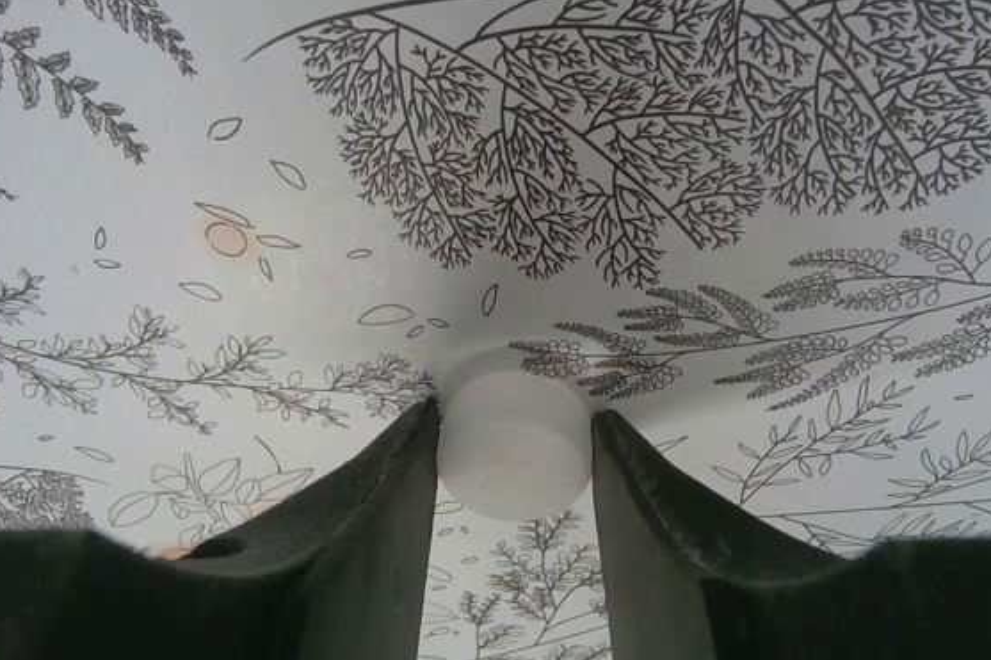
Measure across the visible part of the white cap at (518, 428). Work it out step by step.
Actual size ~ 3.1 cm
Edges: (505, 520), (527, 376)
Size in the image = sqrt((527 - 505)**2 + (520 - 376)**2) = 146 px
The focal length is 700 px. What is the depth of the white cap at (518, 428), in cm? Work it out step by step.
Distance from the camera = focal length * actual size / size in the image = 700 * 3.1 / 146 = 14.9 cm
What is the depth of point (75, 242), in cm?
13.0
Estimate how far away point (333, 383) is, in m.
0.147
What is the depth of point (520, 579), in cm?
18.5
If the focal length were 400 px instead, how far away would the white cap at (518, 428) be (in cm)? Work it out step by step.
Distance from the camera = focal length * actual size / size in the image = 400 * 3.1 / 146 = 8.5 cm
